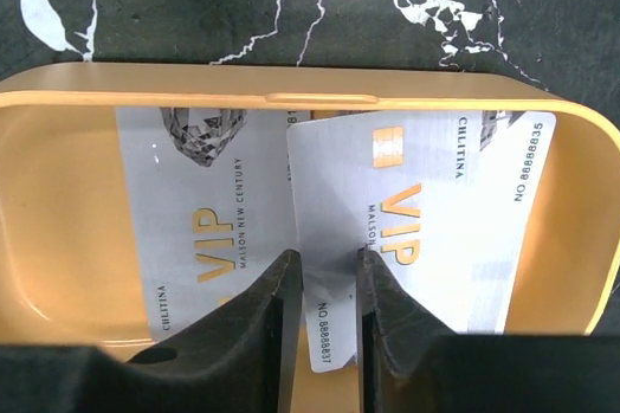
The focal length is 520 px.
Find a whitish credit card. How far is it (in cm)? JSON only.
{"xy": [382, 165], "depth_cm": 14.2}
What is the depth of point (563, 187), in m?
0.163
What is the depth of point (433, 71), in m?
0.162
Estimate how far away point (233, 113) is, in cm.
14.6
